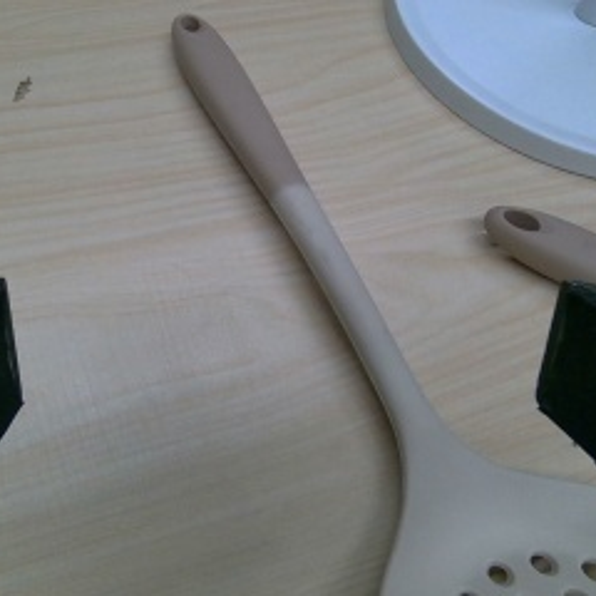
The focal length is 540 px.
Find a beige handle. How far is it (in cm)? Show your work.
Position in the image: (212, 70)
Opposite edges: (214, 118), (254, 92)
Apparent span = √((254 - 214)² + (118 - 92)²) = 48 px
Physical span ≈ 2.0 cm
Distance = focal length × physical span / apparent span = 540 × 2.0 / 48 = 22.5 cm
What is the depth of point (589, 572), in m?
0.151
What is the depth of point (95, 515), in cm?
15.9
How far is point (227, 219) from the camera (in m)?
0.213
